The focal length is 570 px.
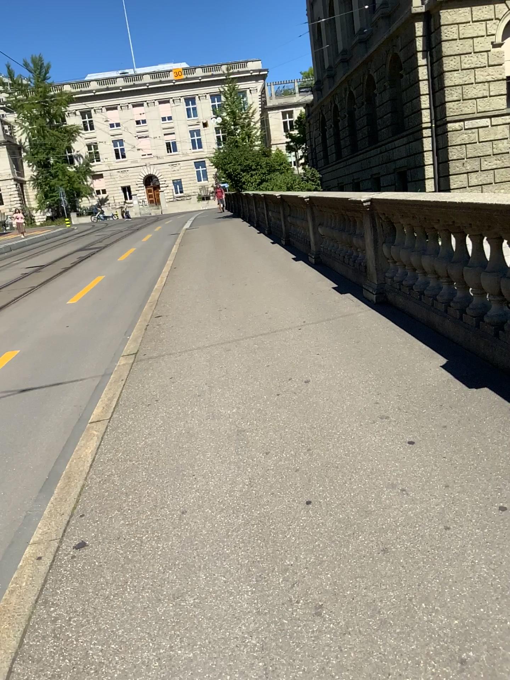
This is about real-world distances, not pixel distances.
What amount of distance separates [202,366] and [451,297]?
2019mm

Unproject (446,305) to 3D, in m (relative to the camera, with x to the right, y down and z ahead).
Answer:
(1.44, -0.25, 4.30)

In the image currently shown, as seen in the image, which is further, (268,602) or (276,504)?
(276,504)

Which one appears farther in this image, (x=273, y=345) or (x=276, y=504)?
(x=273, y=345)

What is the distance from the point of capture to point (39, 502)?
316 centimetres

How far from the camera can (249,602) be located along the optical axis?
197 centimetres

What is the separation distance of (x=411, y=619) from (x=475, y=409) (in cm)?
159

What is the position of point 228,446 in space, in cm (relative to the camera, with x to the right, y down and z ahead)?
(-16, 61, 319)

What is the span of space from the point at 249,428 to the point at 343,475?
0.85 m

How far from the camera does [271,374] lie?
13.9 feet

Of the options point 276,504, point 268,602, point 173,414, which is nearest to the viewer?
point 268,602

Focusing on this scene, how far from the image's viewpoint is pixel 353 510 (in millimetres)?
2393

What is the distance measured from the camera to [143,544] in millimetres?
2410

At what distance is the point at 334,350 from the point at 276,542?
7.96 ft

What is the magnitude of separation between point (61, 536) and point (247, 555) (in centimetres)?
93

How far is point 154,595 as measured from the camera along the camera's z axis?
6.86 ft

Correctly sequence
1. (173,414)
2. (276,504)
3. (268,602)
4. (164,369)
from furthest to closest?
(164,369), (173,414), (276,504), (268,602)

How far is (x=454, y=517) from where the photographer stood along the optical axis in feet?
7.31

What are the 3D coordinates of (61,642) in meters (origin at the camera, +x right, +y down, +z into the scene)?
(-0.67, 1.05, 1.95)

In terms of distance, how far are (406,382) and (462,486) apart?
50.1 inches

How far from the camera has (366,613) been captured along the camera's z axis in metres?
1.84

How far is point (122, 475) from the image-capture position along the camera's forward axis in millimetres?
3062
